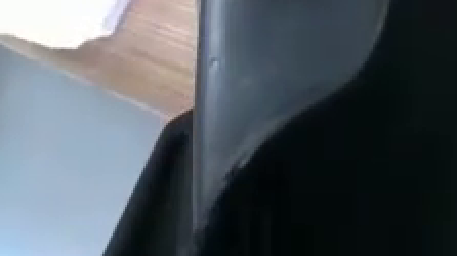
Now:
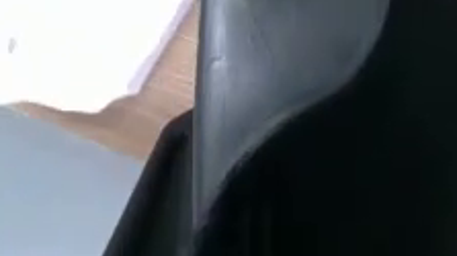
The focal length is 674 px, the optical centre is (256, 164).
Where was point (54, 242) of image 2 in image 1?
[97, 206]
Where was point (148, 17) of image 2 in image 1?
out of view
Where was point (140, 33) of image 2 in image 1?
out of view
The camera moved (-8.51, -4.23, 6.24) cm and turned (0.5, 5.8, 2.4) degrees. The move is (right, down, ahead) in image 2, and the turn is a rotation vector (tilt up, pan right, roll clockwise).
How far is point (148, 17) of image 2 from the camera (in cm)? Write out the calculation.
Match in image 1: out of view, so can't triangulate
Depth by eye: about 36.3 cm
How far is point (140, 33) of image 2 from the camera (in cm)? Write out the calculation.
Match in image 1: out of view, so can't triangulate
Depth by eye: about 37.1 cm
